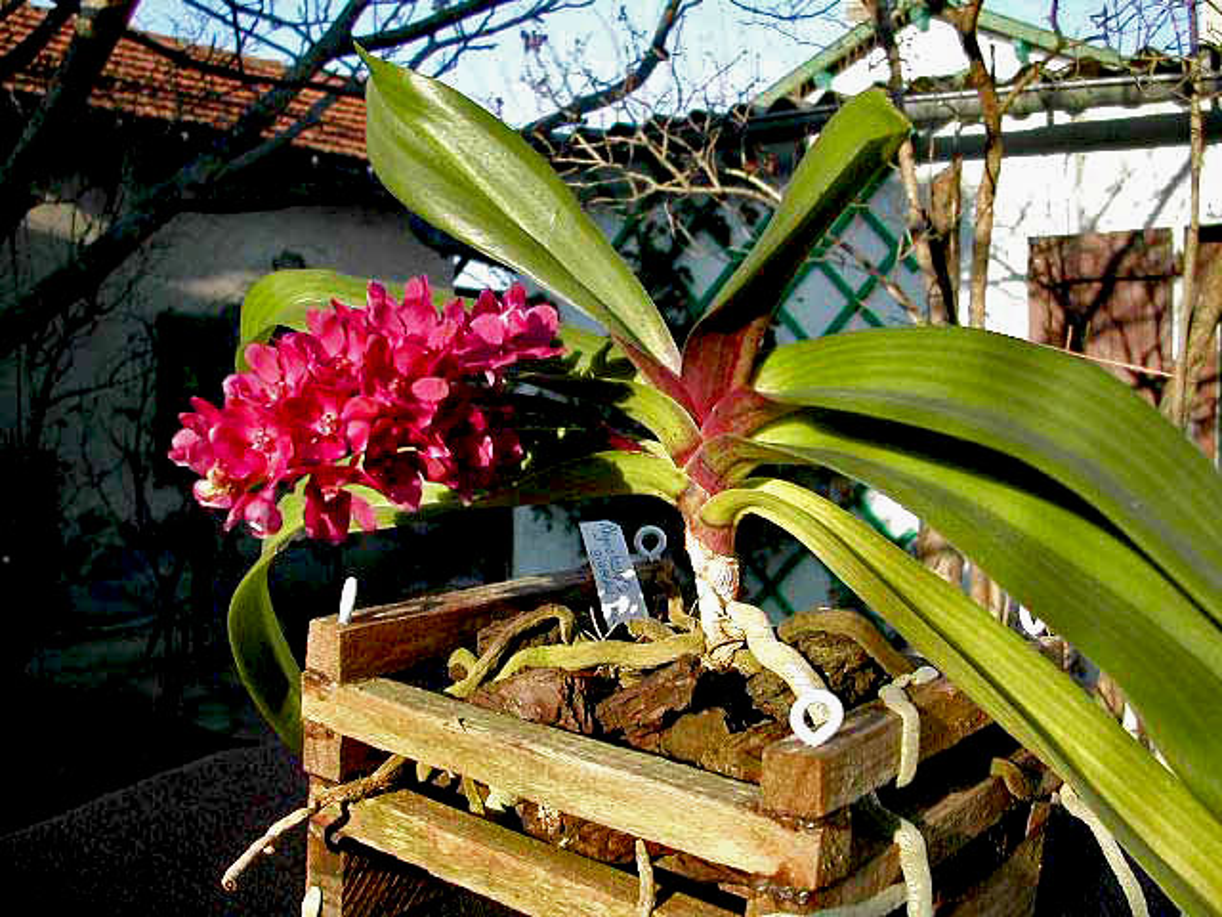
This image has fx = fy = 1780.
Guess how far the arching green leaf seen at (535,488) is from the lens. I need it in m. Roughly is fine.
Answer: roughly 0.67 m
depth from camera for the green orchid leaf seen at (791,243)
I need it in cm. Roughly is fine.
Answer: roughly 56 cm
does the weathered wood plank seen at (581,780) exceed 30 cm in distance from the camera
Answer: yep
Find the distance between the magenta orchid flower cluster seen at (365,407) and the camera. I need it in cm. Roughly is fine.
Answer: roughly 58 cm
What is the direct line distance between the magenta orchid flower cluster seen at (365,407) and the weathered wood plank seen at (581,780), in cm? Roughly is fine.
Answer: roughly 14 cm
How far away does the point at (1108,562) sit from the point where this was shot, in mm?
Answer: roughly 518 mm
